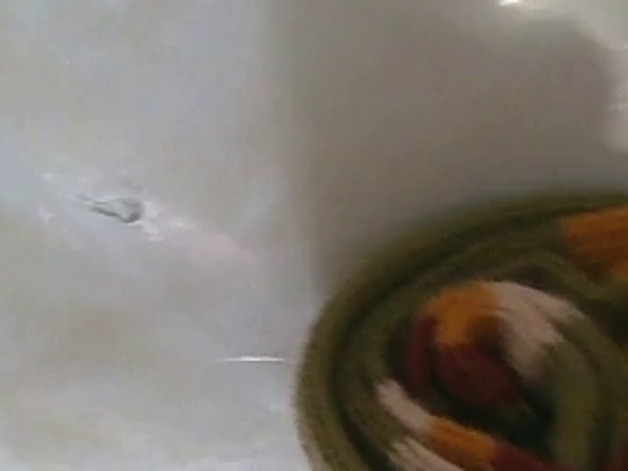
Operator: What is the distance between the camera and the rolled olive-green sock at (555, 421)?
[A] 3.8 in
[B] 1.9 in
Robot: A
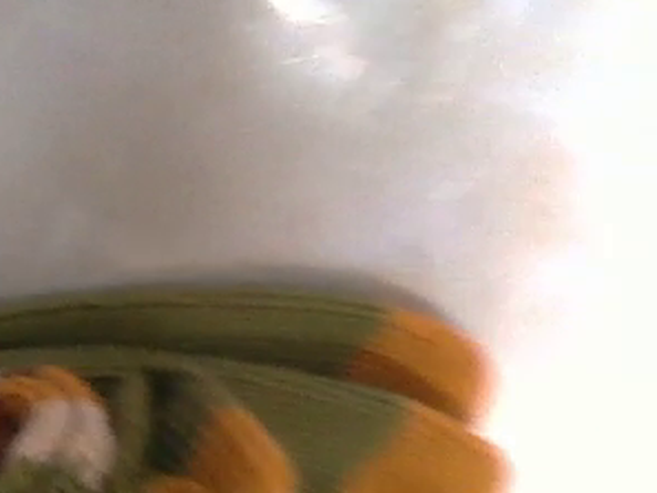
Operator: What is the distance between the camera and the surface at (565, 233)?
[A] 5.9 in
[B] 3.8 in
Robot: A
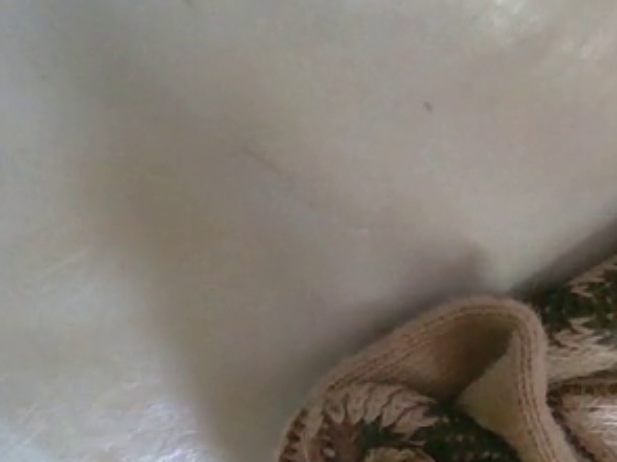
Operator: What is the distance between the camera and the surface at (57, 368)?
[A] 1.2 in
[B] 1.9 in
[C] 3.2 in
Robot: C
